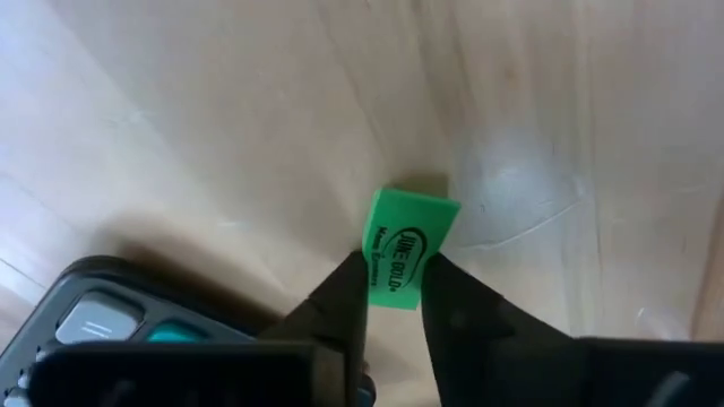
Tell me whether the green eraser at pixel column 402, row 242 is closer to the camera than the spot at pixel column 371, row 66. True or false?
false
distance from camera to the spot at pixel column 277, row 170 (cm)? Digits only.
7.9
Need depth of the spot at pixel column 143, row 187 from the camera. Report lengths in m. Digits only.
0.082
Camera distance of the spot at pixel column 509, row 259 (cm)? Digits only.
9.6
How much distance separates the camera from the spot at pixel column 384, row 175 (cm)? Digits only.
8.0
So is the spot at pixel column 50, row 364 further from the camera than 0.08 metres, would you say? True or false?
false
